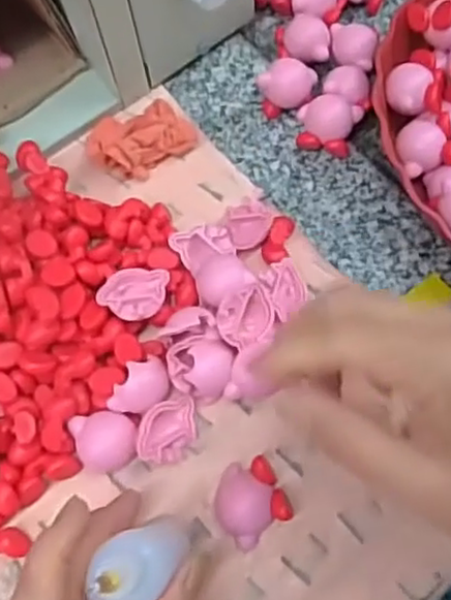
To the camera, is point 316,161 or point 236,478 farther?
point 316,161

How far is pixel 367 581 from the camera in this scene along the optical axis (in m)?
0.332

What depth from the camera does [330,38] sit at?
430 mm

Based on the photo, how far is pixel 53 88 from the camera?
0.416 metres

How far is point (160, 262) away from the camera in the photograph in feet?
1.226

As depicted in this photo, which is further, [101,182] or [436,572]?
[101,182]

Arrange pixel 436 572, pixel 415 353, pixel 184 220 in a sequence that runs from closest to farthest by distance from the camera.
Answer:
pixel 415 353, pixel 436 572, pixel 184 220

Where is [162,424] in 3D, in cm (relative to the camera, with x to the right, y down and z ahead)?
(-3.0, 6.1, 34.6)

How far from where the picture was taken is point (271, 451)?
1.144 feet

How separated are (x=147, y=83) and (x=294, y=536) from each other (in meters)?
0.273

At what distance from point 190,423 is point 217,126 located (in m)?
0.185

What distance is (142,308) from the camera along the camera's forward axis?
1.145 ft

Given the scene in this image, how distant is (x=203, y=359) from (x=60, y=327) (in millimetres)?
73

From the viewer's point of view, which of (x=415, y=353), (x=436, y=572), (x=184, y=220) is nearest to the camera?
(x=415, y=353)

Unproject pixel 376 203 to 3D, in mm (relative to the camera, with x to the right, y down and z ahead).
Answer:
(89, -57, 400)

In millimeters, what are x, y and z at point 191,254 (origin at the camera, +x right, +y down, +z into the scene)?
(-18, -25, 375)

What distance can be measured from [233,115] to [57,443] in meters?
0.220

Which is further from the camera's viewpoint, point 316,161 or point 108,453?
point 316,161

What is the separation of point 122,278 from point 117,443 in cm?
8.2

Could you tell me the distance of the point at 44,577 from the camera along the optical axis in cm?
26.6

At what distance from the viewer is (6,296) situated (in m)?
0.355

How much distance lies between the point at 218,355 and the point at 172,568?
0.099 metres

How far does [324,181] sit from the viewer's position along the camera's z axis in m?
0.407
